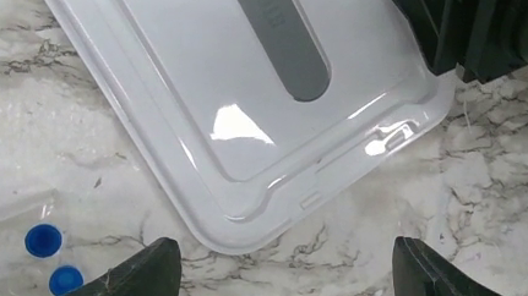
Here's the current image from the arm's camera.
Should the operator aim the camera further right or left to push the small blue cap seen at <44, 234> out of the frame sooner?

right

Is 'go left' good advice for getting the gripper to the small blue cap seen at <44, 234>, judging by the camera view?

yes

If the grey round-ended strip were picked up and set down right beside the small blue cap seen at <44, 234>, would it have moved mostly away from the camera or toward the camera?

toward the camera

